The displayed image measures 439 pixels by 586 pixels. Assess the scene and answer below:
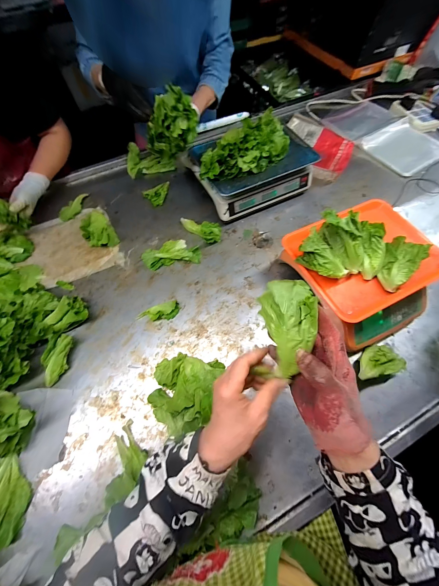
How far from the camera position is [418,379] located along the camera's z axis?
50.4 centimetres

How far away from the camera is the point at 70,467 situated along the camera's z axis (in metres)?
0.445

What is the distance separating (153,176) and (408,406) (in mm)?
956

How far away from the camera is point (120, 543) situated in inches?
9.56

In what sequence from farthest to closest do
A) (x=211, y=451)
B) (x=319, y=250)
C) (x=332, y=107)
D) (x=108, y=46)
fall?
(x=332, y=107), (x=108, y=46), (x=319, y=250), (x=211, y=451)

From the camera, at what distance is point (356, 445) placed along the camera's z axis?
0.786ft

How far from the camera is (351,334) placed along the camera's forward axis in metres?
0.487

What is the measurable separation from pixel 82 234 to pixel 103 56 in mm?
489

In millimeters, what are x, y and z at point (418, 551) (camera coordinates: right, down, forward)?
(205, 266, 236)

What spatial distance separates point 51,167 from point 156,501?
876 mm

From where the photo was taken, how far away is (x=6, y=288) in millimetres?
598

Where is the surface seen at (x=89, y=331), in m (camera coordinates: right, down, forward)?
(-0.319, 0.094, 0.561)

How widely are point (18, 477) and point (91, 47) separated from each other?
3.317 feet

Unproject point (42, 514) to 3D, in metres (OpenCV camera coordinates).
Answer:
(-0.318, 0.397, 0.412)

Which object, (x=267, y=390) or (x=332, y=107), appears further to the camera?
(x=332, y=107)

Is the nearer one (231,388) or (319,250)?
(231,388)

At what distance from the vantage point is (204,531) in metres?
0.362

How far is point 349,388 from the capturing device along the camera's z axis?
250mm

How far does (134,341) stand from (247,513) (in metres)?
0.391

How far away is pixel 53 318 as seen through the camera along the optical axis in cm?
53.3

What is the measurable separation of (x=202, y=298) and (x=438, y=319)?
0.591 m

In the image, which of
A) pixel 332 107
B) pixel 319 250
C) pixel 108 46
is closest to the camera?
pixel 319 250

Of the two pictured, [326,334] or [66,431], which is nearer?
[326,334]
